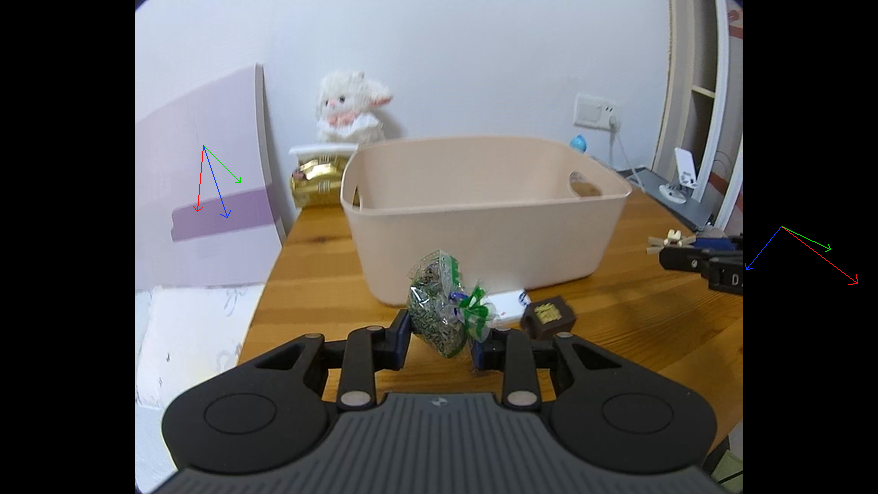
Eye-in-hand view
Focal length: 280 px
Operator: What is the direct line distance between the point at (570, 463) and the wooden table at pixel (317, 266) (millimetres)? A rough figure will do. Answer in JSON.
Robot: {"result_mm": 360}
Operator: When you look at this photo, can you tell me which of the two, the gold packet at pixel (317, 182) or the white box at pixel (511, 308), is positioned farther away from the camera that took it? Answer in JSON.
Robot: {"result": "gold packet"}
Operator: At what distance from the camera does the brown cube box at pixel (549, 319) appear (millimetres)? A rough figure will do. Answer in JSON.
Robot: {"result_mm": 236}
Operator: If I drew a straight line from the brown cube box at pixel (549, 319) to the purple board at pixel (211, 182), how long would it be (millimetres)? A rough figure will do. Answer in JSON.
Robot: {"result_mm": 744}
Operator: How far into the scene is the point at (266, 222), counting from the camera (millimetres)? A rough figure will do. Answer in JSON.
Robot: {"result_mm": 585}
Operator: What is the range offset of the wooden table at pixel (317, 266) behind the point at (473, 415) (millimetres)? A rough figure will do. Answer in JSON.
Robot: {"result_mm": 292}
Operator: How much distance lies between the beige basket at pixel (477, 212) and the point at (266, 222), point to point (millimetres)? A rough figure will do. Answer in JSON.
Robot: {"result_mm": 579}
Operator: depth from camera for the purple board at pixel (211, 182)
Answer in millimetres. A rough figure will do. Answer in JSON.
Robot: {"result_mm": 511}
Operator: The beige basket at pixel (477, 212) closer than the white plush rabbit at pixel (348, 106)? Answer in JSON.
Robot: {"result": true}
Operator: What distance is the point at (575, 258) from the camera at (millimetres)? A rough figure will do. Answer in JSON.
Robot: {"result_mm": 277}
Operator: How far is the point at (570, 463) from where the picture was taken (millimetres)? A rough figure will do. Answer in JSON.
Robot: {"result_mm": 38}
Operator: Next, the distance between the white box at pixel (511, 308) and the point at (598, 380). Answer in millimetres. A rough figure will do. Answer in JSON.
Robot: {"result_mm": 211}
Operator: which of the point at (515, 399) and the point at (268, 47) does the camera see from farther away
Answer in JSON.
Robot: {"result": "point at (268, 47)"}
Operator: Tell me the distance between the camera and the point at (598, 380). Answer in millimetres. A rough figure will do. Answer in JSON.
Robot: {"result_mm": 62}
